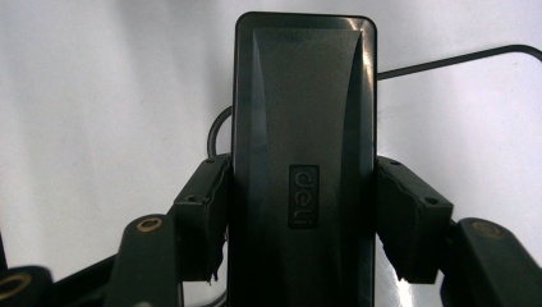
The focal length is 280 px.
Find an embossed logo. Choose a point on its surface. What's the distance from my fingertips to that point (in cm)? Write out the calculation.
Where the fingertips would meet: pixel (292, 169), depth ≈ 11.2 cm
Embossed logo: pixel (303, 174), depth ≈ 7.9 cm
Ahead = object depth − fingertip depth = 7.9 − 11.2 = -3.3 cm
Right of the fingertips ≈ 0.1 cm
Down from the fingertips ≈ -0.1 cm
Total distance = √(ahead² + right² + down²) = √((-3.3)² + 0.1² + (-0.1)²) = 3.3 cm
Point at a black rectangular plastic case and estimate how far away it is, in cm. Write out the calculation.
Location: (302, 252)
Edges: (232, 159), (373, 161)
Apparent size = √((373 − 232)² + (161 − 159)²) = 141 px
Real size ≈ 4.1 cm
Distance from the camera = focal length × real size / apparent size = 280 × 4.1 / 141 = 8.1 cm
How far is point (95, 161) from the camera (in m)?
0.121
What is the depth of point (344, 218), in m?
0.078
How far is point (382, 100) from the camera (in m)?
0.125
